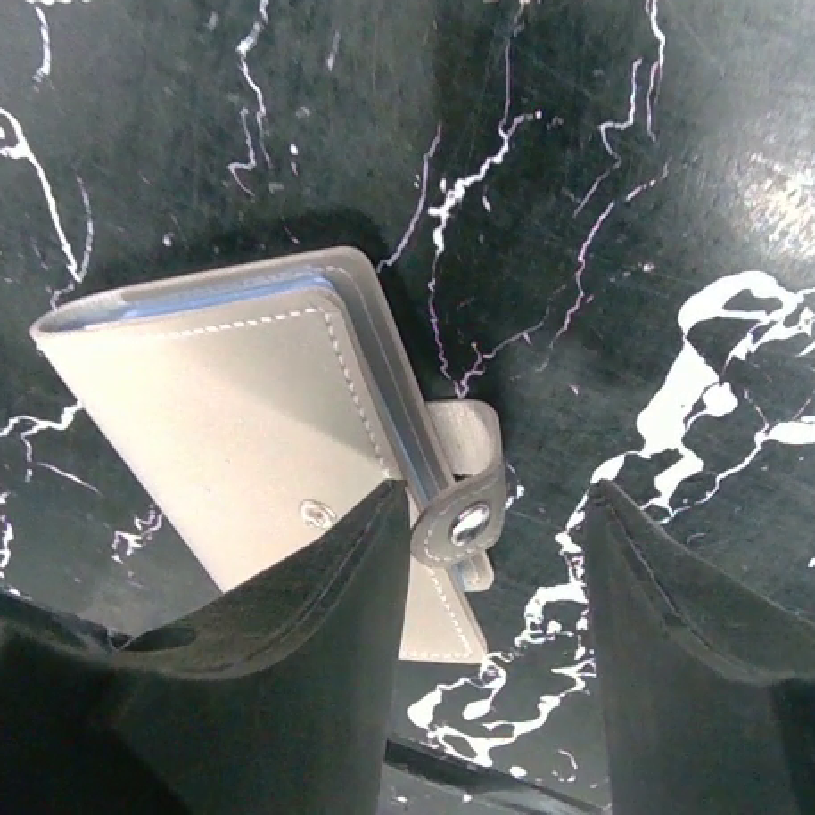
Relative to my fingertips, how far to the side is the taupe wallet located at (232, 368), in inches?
left by 2 inches
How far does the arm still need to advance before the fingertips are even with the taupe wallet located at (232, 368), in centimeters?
roughly 2 centimeters
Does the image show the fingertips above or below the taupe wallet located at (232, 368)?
below
